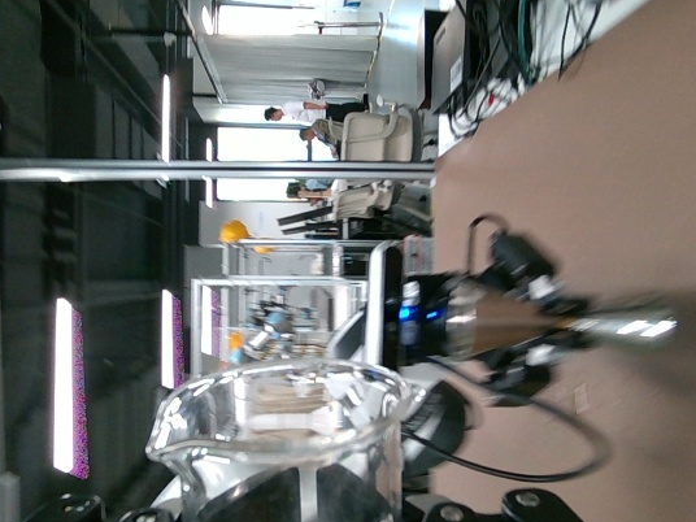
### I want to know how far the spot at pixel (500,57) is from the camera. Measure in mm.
About 868 millimeters.

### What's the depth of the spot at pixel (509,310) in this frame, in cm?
Looks like 37.2 centimeters.

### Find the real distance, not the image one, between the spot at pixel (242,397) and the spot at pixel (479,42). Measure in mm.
972 millimeters

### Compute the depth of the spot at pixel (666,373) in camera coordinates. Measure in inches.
The depth is 19.5 inches.

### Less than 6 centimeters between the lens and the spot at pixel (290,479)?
no

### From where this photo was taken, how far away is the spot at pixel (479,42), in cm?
95.3 centimeters, roughly.

